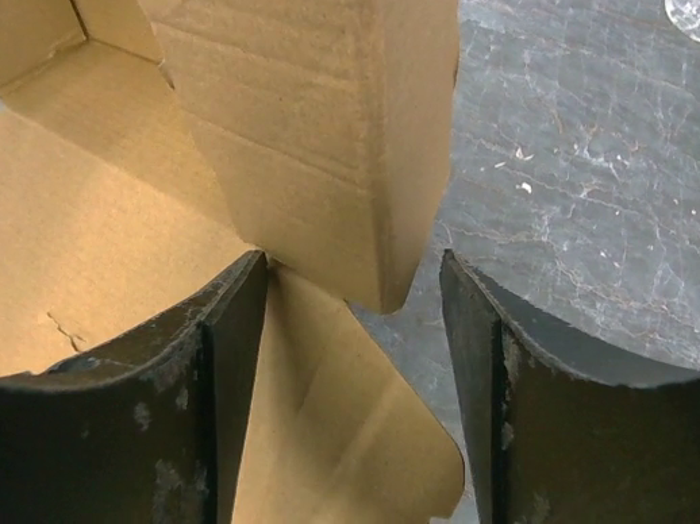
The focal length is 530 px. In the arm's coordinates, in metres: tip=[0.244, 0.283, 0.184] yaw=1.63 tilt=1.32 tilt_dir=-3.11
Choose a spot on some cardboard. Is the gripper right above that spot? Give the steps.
Cardboard: pixel (288, 128)
Spot straight below the gripper: (351, 265)
Error right in the image ≈ -0.015 m
Error up in the image ≈ 0.012 m
Image right, in the arm's axes = (cos(yaw), sin(yaw)) = (cos(1.63), sin(1.63)) = (-0.059, 0.998)
Image up, in the arm's axes = (-sin(yaw), cos(yaw)) = (-0.998, -0.059)
Move = error right × image right + error up × image up = -0.015 × (-0.059, 0.998) + 0.012 × (-0.998, -0.059) = (-0.011, -0.016) m
New position = tip + move = (0.244, 0.283) + (-0.011, -0.016) = (0.233, 0.267) m
Length of the move = √((-0.011)² + (-0.016)²) = 0.019 m
Lined up (within 0.02 m)? 0.019 < 0.02, so yes
